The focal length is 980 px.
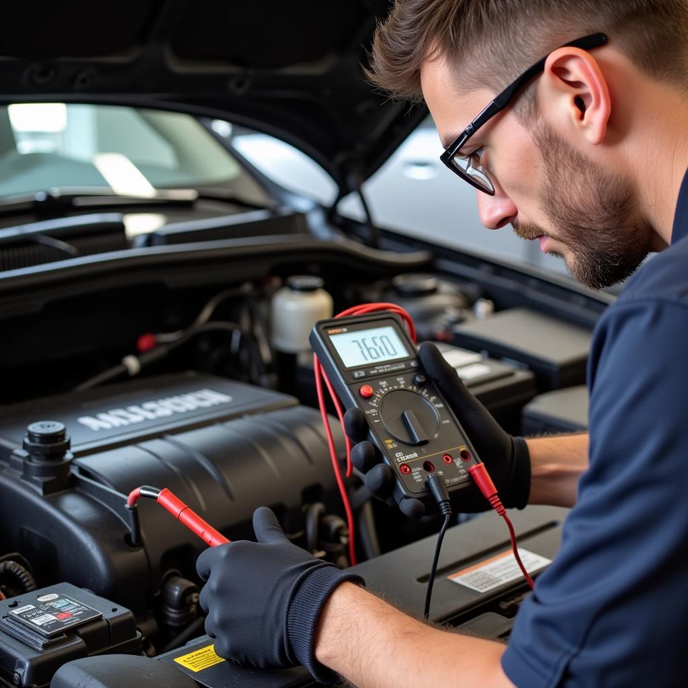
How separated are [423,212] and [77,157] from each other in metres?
3.78

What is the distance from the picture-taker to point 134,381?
5.32 ft

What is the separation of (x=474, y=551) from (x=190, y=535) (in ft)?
1.22

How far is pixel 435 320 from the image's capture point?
6.65 ft

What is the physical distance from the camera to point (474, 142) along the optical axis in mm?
1003

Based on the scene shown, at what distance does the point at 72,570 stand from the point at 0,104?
2.71ft

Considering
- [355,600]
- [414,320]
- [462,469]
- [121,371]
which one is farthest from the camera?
[414,320]

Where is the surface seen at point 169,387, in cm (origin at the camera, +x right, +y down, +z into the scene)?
(-28, 7, 159)

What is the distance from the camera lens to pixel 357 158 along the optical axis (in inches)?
86.4

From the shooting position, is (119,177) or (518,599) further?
(119,177)

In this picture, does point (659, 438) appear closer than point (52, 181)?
Yes

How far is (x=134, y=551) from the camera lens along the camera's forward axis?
3.77ft

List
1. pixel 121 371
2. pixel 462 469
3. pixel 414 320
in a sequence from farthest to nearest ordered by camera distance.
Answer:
pixel 414 320
pixel 121 371
pixel 462 469

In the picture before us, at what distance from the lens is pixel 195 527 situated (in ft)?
3.42

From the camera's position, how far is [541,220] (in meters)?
1.00

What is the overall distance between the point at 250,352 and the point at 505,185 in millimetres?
886

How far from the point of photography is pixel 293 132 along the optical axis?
6.93ft

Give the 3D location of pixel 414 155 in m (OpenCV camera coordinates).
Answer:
(0.42, -1.13, 5.85)

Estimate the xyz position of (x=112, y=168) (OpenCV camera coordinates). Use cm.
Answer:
(-51, -39, 216)

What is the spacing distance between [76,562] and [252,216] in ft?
3.44

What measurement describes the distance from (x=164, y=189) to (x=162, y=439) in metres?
0.98

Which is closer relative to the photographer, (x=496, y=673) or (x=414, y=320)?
(x=496, y=673)

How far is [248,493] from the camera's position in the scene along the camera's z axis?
130cm
